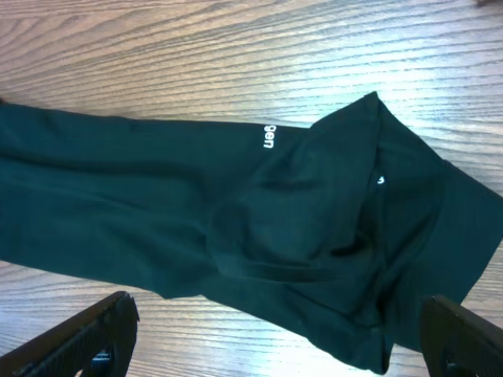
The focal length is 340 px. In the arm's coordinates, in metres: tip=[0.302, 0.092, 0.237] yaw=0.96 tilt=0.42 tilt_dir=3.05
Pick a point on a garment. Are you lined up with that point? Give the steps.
Garment: pixel (315, 224)
Where the gripper would land: (329, 212)
Gap right in the picture: about -0.012 m
Gap up in the picture: about -0.011 m
Picture right, in the arm's axes = (cos(yaw), sin(yaw)) = (cos(0.96), sin(0.96)) = (0.574, 0.819)
Picture up, in the arm's axes = (-sin(yaw), cos(yaw)) = (-0.819, 0.574)
Move = gap right * picture right + gap up * picture up = -0.012 * (0.574, 0.819) + (-0.011) * (-0.819, 0.574) = (0.002, -0.016) m
Goal = tip + move = (0.302, 0.092) + (0.002, -0.016) = (0.304, 0.076) m
Distance to move = sqrt(0.002^2 + (-0.016)^2) = 0.016 m
Lined up (within 0.02 m)? 0.016 < 0.02, so yes
